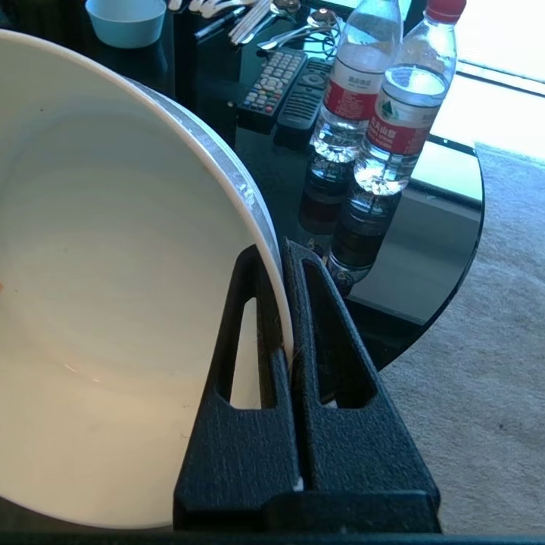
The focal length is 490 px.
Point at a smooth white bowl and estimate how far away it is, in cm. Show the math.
Position in the image: (128, 27)
Opposite edges: (91, 24), (162, 24)
Apparent size = 162 - 91 = 71 px
Physical size ≈ 10.5 cm
Distance = focal length × physical size / apparent size = 490 × 10.5 / 71 = 72.5 cm
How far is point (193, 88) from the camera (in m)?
0.681
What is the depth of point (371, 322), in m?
0.448
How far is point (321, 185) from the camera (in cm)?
57.2
